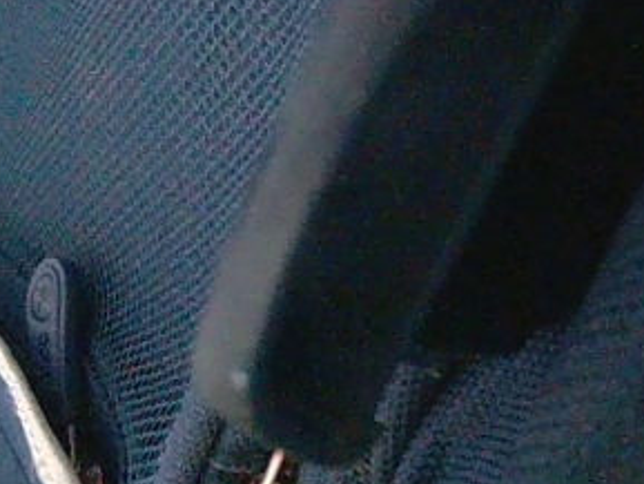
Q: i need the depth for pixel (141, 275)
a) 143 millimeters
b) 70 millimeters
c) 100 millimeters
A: a) 143 millimeters
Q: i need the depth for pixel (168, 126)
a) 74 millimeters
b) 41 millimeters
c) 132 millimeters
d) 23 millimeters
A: c) 132 millimeters
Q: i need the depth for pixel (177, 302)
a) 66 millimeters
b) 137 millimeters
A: b) 137 millimeters
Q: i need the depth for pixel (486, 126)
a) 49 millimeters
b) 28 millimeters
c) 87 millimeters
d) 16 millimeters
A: a) 49 millimeters
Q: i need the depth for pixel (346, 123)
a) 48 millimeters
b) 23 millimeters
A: a) 48 millimeters
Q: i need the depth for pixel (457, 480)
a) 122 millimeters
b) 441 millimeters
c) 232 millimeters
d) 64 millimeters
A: d) 64 millimeters
